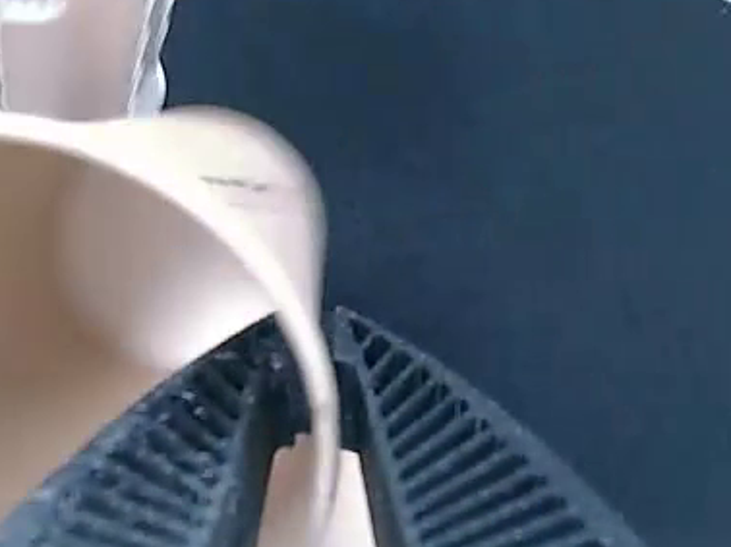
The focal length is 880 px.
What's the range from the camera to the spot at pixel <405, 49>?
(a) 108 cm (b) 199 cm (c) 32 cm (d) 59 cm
c
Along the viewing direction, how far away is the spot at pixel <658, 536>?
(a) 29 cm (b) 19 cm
a
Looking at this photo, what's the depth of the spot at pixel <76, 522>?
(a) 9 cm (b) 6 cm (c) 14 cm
a
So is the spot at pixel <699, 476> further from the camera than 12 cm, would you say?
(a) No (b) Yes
b
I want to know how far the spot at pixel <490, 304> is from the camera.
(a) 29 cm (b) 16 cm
a
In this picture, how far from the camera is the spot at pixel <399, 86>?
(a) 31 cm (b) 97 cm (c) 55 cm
a
